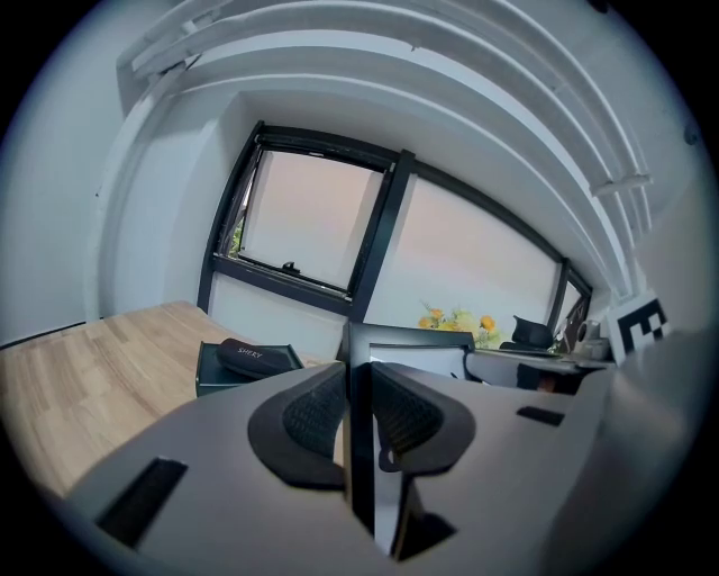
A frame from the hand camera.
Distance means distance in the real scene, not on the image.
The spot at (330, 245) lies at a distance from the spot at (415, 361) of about 91.6 centimetres.
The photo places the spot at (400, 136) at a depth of 67.4 centimetres.
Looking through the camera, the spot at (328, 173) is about 88.7 centimetres away.
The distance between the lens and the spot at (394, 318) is 93.9 centimetres.
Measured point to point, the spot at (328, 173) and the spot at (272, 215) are 42.2 centimetres apart.
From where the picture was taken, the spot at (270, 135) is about 73.2 centimetres away.
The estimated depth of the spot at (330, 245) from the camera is 97.3 centimetres.
